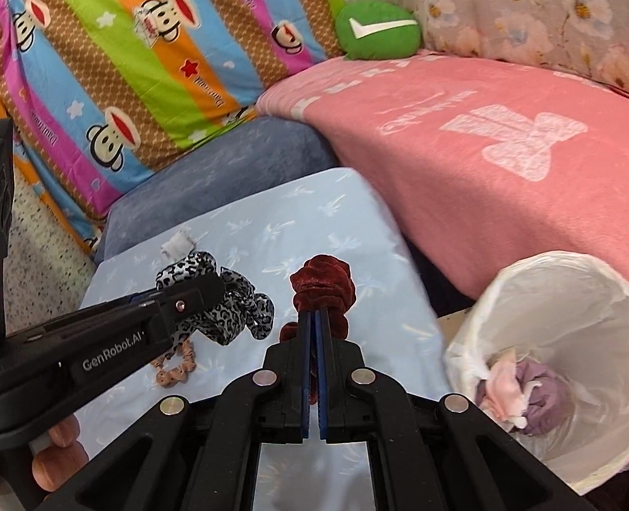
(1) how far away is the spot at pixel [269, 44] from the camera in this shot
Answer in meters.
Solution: 0.882 m.
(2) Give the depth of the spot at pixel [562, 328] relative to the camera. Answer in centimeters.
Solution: 28.8 cm.
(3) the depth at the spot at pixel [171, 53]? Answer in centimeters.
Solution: 72.3 cm.
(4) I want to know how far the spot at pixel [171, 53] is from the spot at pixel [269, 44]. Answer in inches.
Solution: 14.3 in.
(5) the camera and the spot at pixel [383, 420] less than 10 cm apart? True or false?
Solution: True.
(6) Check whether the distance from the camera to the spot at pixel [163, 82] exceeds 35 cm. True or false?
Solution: True.
